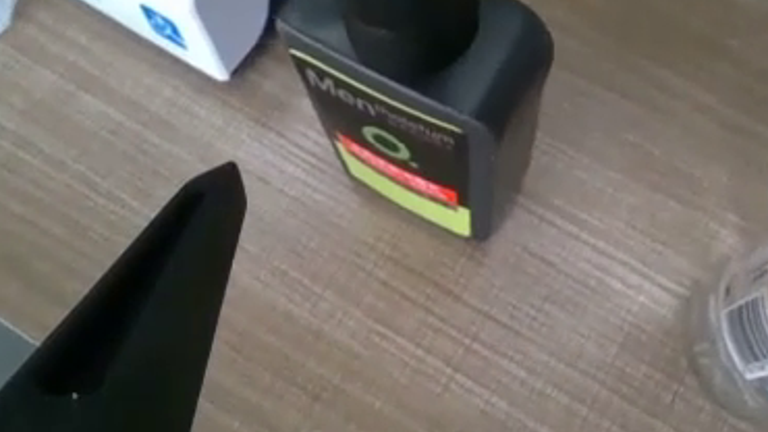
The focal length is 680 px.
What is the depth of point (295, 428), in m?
0.232
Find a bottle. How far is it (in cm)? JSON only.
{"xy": [420, 50], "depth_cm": 15.2}
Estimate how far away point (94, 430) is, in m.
0.071
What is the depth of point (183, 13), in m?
0.232
